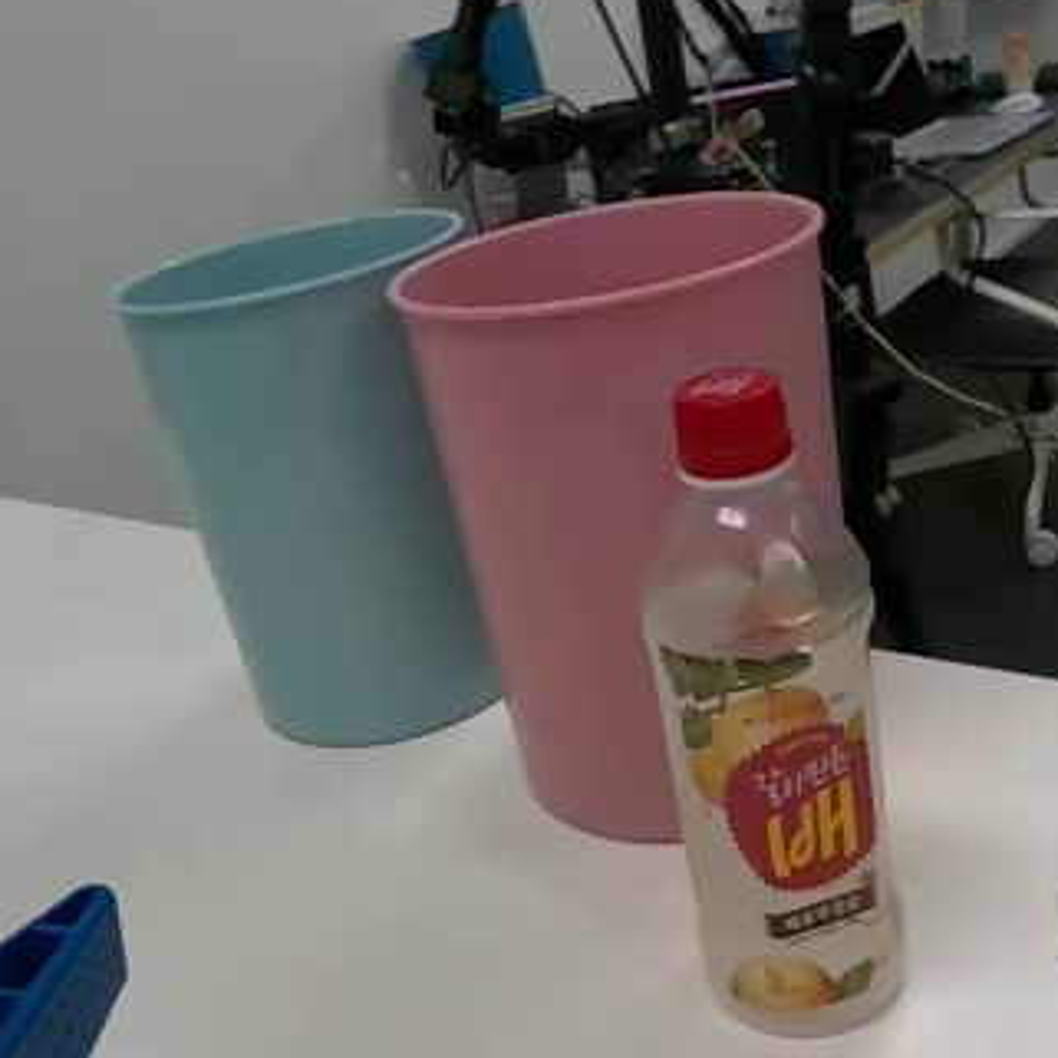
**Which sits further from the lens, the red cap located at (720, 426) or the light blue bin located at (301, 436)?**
the light blue bin

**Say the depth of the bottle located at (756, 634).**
about 13.9 in

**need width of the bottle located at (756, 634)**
about 2.4 in

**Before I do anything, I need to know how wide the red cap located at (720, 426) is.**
about 1.2 in

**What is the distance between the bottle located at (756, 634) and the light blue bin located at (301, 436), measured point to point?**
about 10.5 in

